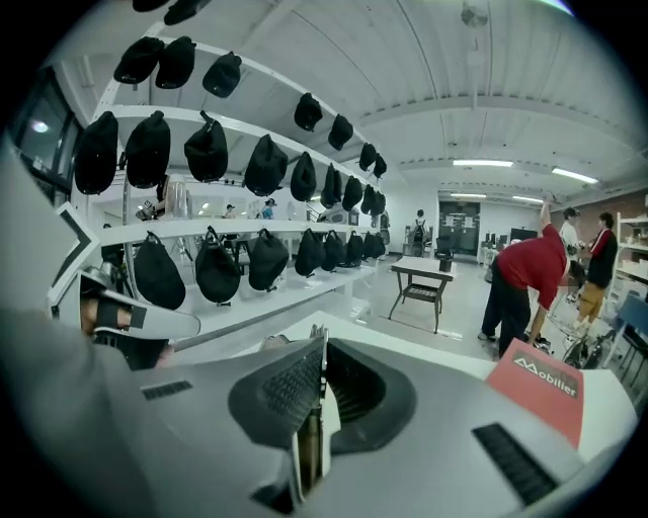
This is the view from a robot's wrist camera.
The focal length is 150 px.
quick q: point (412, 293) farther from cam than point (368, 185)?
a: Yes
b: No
a
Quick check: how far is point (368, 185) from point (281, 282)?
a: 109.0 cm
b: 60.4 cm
a
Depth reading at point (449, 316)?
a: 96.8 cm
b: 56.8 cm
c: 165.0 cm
c
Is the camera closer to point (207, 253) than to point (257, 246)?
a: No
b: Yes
b
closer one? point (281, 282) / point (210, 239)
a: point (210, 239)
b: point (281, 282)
a
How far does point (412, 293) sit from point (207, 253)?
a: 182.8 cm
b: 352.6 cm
a
